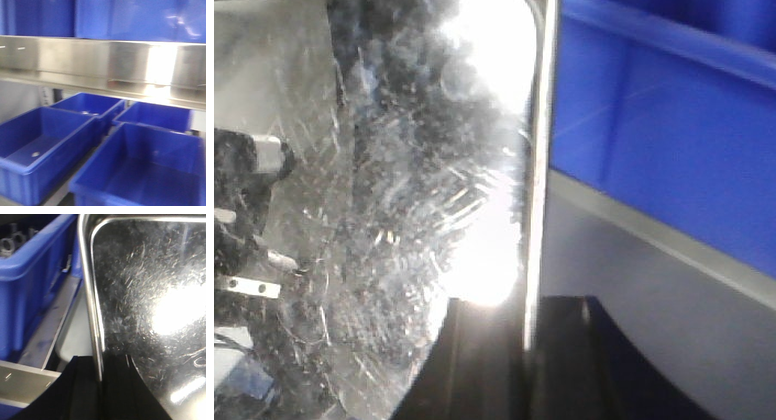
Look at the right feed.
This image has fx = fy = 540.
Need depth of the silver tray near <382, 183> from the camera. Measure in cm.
15.3 centimetres
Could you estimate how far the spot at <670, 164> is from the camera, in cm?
40.1 centimetres
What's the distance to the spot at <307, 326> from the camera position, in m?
0.163 metres
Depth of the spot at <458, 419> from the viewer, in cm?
8.0 centimetres
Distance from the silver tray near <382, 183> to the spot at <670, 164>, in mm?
297 millimetres
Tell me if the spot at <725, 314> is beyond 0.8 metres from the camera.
no
